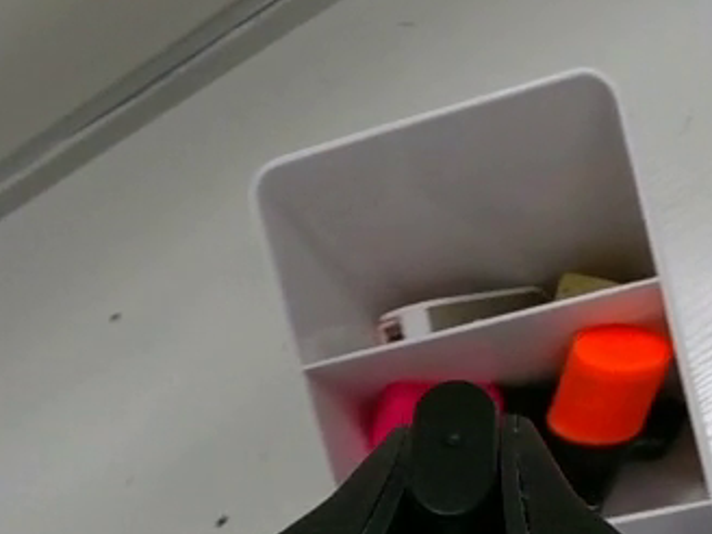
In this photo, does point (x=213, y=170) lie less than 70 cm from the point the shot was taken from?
Yes.
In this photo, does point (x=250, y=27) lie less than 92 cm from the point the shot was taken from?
Yes.
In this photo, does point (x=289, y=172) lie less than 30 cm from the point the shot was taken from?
Yes.
